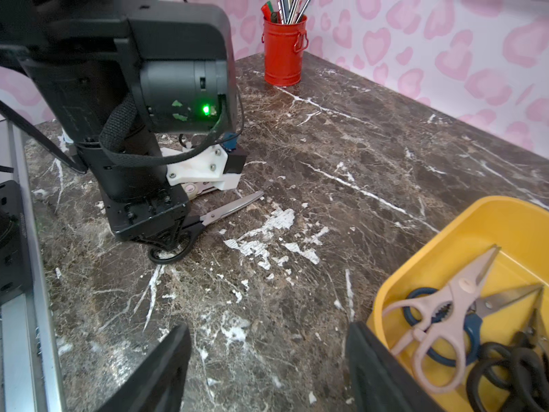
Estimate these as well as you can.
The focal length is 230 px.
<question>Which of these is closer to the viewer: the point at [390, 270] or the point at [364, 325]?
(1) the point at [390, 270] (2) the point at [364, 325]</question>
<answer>2</answer>
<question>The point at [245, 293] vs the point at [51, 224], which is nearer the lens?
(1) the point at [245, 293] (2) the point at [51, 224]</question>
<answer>1</answer>
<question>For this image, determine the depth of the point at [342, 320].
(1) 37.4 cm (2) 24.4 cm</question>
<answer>2</answer>
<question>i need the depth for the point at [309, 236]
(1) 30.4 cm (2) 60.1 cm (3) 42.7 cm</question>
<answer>1</answer>
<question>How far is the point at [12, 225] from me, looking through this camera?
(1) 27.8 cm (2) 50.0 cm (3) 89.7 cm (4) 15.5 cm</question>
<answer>1</answer>
